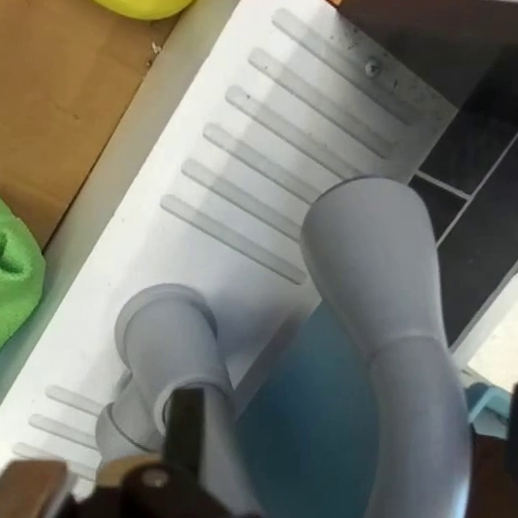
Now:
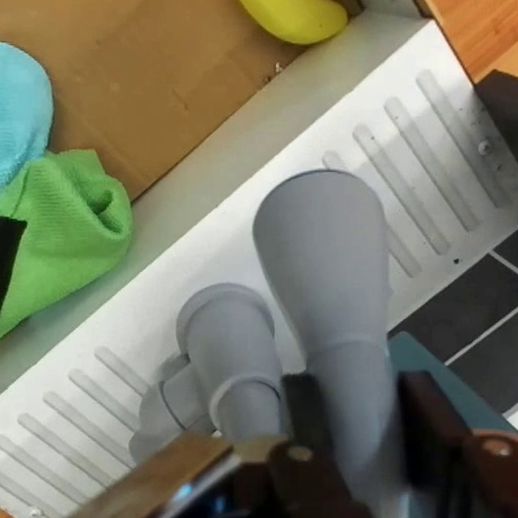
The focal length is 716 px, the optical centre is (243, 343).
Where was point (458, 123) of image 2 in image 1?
[334, 52]
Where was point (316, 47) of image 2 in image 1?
[185, 14]
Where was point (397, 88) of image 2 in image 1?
[256, 37]
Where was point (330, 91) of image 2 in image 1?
[193, 60]
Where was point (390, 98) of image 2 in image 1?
[252, 50]
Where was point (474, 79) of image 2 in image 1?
[335, 2]
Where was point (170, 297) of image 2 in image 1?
[99, 318]
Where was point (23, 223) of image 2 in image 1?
out of view
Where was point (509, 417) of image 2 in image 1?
[459, 348]
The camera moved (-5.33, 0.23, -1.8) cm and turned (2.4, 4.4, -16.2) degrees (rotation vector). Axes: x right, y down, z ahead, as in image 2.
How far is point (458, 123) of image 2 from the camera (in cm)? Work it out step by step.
Same point in image 1: (334, 52)
Lens distortion: small
Without the rotation = (334, 52) rotated by (-2.4, -4.4, 16.2) degrees = (350, 117)
Disparity in x = 350 - 458 = -108 px
Pixels from centre = 350 - 243 = 107 px
Depth = (focal length * move right - pixels from centre * move ahead) / disparity = (716 * (-5.33) - 107 * (-1.8)) / (-108) = (-3816.28 - (-192.6)) / (-108) = -3623.68 / (-108) = 33.6 cm
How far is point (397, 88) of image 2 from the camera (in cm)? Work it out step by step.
Same point in image 1: (256, 37)
Lens distortion: small
Without the rotation = (256, 37) rotated by (-2.4, -4.4, 16.2) degrees = (281, 80)
Disparity in x = 281 - 397 = -116 px
Pixels from centre = 281 - 243 = 38 px
Depth = (focal length * move right - pixels from centre * move ahead) / disparity = (716 * (-5.33) - 38 * (-1.8)) / (-116) = (-3816.28 - (-68.4)) / (-116) = -3747.88 / (-116) = 32.3 cm
